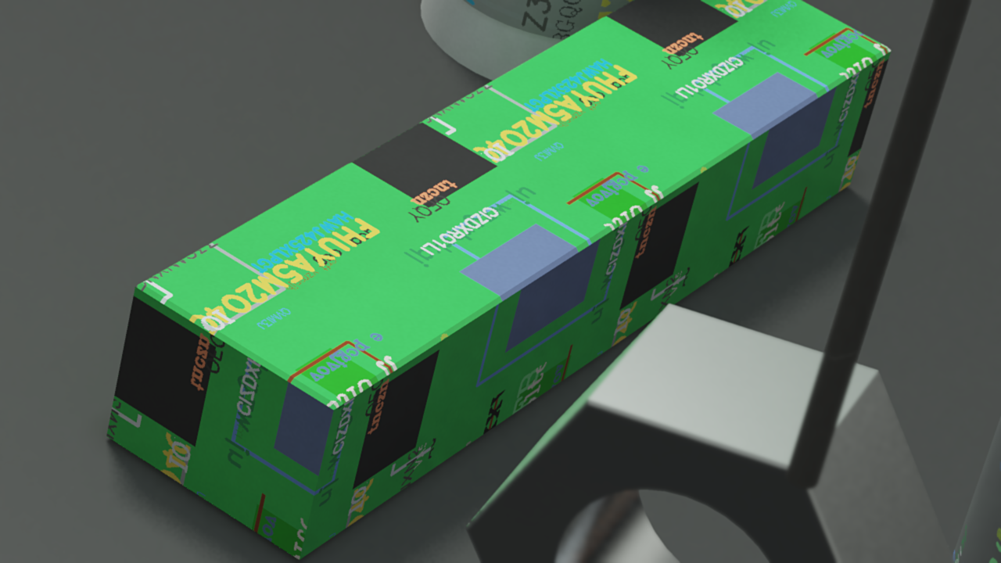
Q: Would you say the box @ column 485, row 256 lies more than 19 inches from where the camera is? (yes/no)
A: yes
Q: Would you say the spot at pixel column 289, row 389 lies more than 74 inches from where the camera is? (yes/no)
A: no
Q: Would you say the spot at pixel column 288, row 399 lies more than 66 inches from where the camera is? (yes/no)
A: no
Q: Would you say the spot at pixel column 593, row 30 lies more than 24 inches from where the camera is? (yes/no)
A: yes
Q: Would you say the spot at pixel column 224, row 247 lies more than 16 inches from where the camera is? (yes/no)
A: yes
